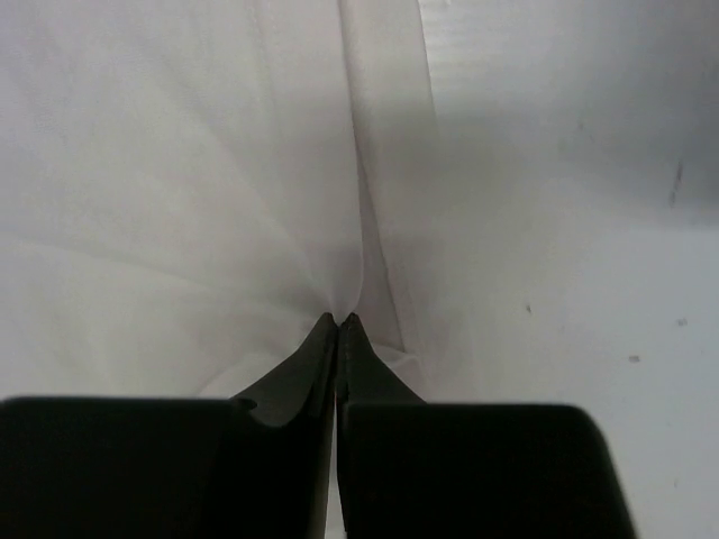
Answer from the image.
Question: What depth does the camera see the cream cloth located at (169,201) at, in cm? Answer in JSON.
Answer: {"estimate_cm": 14.6}

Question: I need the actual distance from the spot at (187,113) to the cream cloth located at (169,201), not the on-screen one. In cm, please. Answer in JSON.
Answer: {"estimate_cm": 2.9}

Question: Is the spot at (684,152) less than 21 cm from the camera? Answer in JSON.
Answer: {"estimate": true}

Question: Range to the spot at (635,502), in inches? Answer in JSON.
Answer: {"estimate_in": 8.1}

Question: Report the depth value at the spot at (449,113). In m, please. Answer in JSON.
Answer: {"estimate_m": 0.141}

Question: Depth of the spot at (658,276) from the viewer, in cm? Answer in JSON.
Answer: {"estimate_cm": 16.5}

